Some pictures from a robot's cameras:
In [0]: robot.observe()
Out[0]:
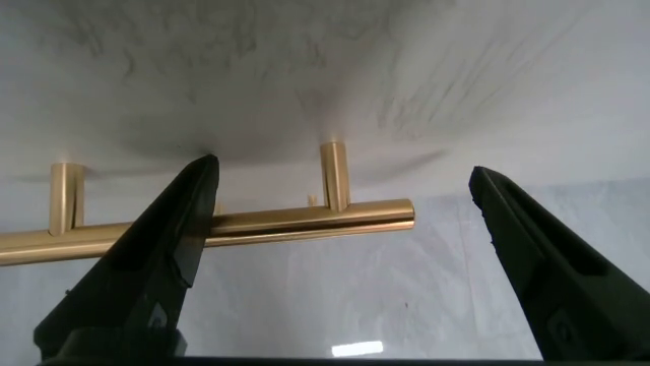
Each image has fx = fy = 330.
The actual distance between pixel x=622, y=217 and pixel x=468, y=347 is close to 34.8 cm.
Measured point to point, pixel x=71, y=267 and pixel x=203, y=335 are 22.0 cm apart.
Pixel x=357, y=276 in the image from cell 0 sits 51.7 cm from the camera.
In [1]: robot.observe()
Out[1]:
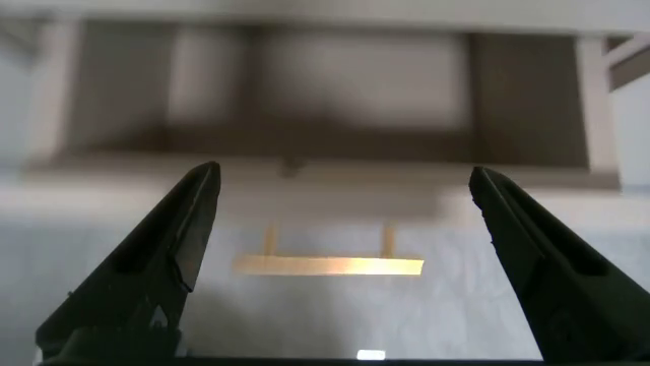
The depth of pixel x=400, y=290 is 66.8 cm.
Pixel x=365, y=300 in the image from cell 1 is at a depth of 66.3 cm.
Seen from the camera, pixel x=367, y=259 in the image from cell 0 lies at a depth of 52.2 cm.
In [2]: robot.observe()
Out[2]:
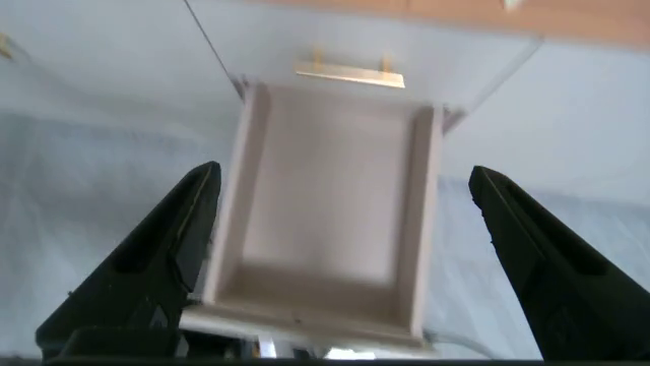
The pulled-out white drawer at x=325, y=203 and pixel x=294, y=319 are 23.9 cm apart.
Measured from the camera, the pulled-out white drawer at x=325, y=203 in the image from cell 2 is 70.8 cm away.
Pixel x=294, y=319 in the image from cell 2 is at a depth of 57.9 cm.
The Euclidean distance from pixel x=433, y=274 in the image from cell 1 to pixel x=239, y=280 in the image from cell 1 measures 39.0 cm.
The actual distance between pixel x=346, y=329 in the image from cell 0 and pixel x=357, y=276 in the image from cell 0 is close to 8.2 cm.
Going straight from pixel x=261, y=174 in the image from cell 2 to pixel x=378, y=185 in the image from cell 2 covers 24.8 cm.
